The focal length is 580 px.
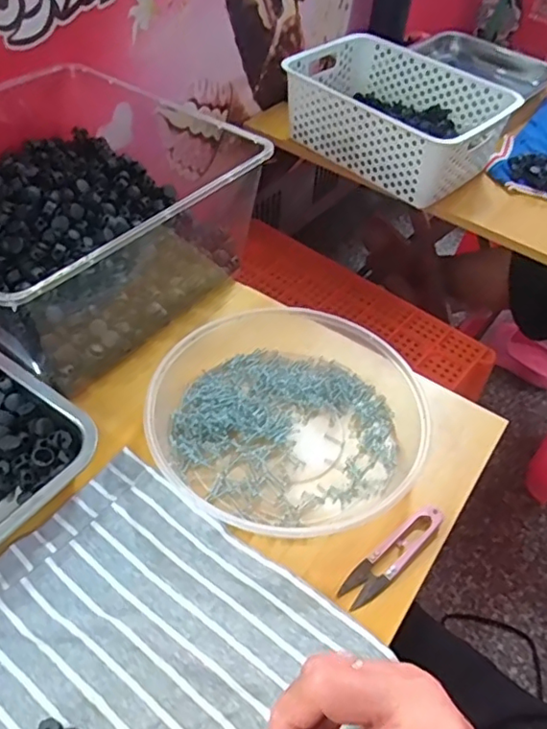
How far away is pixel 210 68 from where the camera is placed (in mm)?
842

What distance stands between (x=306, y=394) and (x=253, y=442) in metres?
0.07

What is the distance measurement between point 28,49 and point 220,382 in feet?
1.34

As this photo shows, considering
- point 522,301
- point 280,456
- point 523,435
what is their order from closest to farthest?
1. point 280,456
2. point 522,301
3. point 523,435

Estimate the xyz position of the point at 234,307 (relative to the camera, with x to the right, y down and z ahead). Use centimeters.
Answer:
(-4.0, -5.9, 59.6)

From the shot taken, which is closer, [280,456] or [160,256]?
[280,456]

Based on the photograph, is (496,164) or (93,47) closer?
(93,47)

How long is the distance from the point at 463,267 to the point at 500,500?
440 mm

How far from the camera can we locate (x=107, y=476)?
0.46 meters

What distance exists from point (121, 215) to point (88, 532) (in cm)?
33.4

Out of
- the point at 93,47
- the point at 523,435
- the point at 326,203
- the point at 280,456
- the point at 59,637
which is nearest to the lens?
the point at 59,637

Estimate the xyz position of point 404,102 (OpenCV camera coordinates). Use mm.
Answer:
(212, -425, 938)

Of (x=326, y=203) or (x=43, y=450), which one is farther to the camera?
(x=326, y=203)

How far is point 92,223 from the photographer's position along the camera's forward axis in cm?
57.5

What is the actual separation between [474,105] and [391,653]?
0.78 metres

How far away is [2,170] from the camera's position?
0.60 meters

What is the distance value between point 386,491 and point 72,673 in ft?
0.84

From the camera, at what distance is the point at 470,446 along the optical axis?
0.51 m

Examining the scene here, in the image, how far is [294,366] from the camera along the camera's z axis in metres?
0.54

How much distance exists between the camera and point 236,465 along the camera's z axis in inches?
18.52

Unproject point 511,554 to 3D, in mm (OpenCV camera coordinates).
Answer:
(413, 331, 1009)

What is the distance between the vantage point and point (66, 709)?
0.35 metres

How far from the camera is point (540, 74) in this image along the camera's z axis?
3.618 ft
